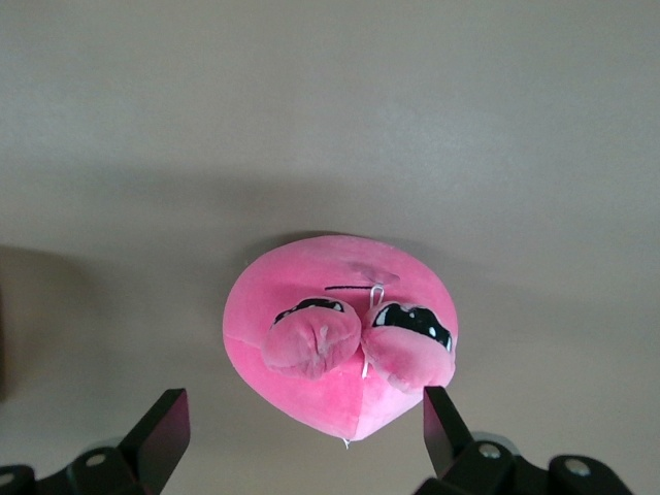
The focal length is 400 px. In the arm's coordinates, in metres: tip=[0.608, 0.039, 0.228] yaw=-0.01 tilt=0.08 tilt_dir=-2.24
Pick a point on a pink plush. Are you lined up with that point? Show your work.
Pink plush: at (344, 336)
Going straight down, the gripper lands at: (313, 356)
Offset right in the image ≈ 0.016 m
Offset up in the image ≈ 0.007 m
Image right, in the arm's axes = (cos(yaw), sin(yaw)) = (cos(-0.01), sin(-0.01)) = (1.000, -0.010)
Image up, in the arm's axes = (-sin(yaw), cos(yaw)) = (0.010, 1.000)
Move = offset right * image right + offset up * image up = 0.016 * (1.000, -0.010) + 0.007 * (0.010, 1.000) = (0.016, 0.007) m
Goal = tip + move = (0.608, 0.039) + (0.016, 0.007) = (0.624, 0.046) m
Length of the move = sqrt(0.016^2 + 0.007^2) = 0.017 m
Lined up (within 0.02 m)? 0.017 < 0.02, so yes
